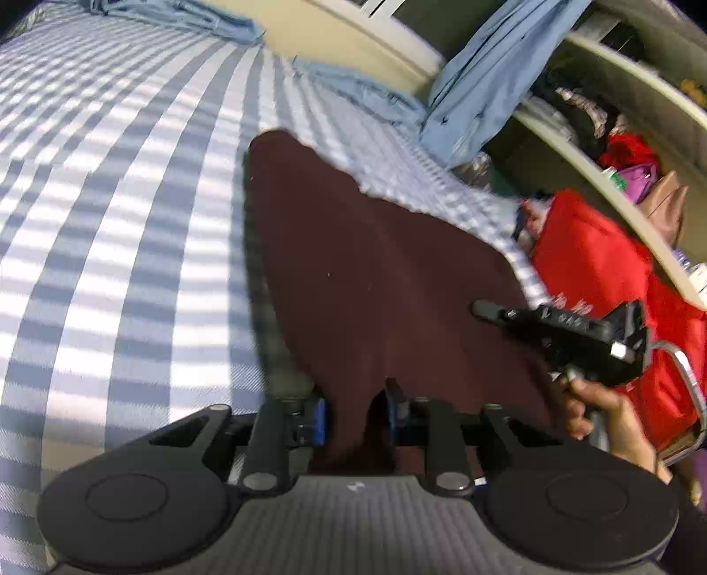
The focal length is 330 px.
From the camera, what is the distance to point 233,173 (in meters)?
0.27

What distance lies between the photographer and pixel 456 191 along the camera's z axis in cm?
80.7

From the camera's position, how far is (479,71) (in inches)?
34.36

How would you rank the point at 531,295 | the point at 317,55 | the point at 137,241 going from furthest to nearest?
the point at 317,55, the point at 531,295, the point at 137,241

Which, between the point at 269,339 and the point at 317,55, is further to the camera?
the point at 317,55

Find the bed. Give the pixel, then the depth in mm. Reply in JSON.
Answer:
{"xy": [111, 221], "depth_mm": 165}

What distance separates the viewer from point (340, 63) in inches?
37.61

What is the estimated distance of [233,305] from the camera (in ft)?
0.62

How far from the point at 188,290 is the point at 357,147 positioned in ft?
1.59

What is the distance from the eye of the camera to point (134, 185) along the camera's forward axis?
7.58 inches

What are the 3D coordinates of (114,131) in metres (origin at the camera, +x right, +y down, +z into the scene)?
(-0.225, -0.162, 0.207)

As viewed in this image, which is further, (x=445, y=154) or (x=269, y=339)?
(x=445, y=154)

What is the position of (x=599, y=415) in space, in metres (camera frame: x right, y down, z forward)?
(0.255, 0.114, 0.261)

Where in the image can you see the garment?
(376, 266)

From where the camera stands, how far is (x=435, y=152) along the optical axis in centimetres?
97.0

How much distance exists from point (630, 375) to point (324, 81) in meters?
1.06

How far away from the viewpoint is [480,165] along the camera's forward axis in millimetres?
1041

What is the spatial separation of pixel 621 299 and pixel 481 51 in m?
0.95

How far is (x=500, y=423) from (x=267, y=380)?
129mm
